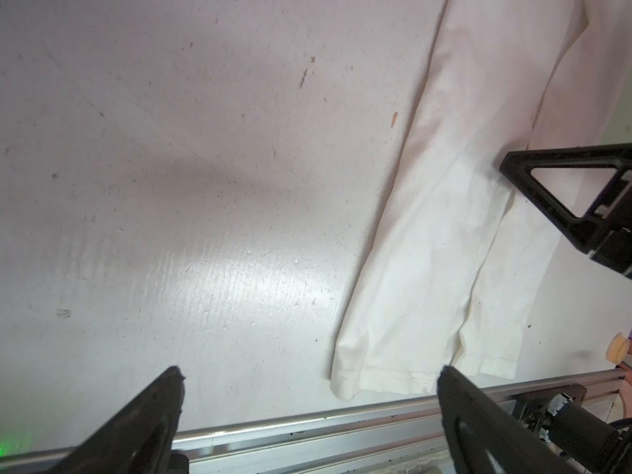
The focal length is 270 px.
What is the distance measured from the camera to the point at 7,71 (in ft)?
0.328

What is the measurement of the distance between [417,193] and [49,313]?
229 mm

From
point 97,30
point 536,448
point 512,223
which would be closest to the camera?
point 536,448

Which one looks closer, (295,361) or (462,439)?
(462,439)

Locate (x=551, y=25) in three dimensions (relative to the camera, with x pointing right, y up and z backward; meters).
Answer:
(0.196, 0.165, -0.223)

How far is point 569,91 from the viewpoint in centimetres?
25.5

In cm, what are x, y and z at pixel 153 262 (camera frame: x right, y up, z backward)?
(-8.6, -1.3, -13.8)

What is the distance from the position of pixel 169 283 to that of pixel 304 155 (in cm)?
10.2

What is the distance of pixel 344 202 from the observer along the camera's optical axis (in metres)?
0.179

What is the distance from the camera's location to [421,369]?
10.07 inches

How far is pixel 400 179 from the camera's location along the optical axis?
19.3 cm

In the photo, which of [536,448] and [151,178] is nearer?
[536,448]

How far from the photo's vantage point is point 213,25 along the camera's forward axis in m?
0.125

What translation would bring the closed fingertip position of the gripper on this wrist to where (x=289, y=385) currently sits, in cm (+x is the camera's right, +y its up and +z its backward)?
(-1.7, -5.2, -10.0)

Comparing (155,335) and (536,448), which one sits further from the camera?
(155,335)

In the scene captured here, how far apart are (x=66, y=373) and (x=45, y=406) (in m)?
0.018

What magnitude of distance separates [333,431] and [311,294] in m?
0.125

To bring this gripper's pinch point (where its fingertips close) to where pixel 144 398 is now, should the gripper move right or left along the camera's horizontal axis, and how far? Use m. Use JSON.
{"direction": "left", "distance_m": 0.046}

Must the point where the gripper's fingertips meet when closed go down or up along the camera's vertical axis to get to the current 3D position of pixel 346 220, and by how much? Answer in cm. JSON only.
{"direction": "up", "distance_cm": 6.0}

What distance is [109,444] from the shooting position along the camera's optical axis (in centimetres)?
6.1

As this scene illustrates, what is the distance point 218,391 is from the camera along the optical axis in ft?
0.562

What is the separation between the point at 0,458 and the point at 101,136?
0.512ft

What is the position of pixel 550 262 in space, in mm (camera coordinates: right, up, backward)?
(273, -28, -316)

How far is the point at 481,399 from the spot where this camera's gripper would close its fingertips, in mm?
53

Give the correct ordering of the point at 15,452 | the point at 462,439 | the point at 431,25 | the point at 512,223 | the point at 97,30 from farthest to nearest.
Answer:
the point at 512,223
the point at 431,25
the point at 15,452
the point at 97,30
the point at 462,439

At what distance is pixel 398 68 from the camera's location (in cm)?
17.2

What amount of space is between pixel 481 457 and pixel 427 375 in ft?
0.663
